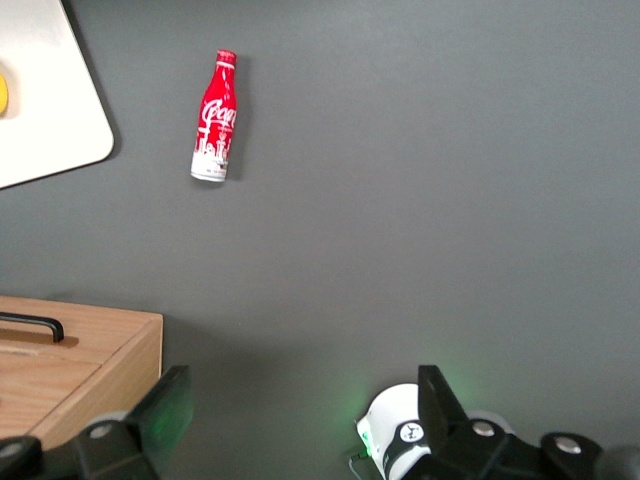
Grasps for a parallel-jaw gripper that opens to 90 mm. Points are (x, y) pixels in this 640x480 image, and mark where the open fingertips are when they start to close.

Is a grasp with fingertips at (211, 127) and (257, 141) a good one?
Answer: No

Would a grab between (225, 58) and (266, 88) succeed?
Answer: No

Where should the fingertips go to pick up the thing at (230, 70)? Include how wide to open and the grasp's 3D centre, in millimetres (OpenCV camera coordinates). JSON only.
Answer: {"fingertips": [[196, 112], [242, 123]], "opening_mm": 70, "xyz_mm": [-159, -186, 582]}

